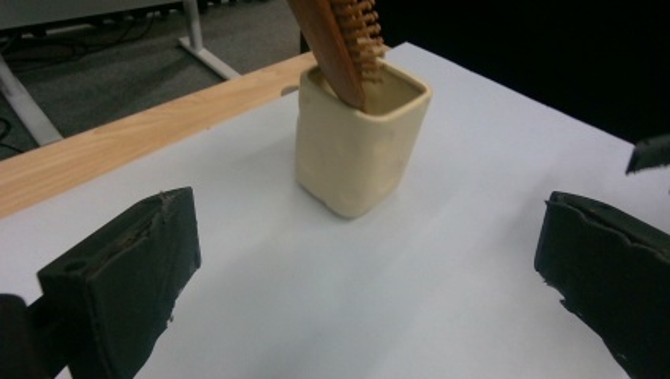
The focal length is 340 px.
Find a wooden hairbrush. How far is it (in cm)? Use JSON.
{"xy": [338, 24], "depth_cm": 19.4}
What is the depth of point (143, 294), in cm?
6.7
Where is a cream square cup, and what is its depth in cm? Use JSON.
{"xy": [354, 146], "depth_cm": 24.2}
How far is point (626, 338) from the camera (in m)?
0.065
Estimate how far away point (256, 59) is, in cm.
175.2
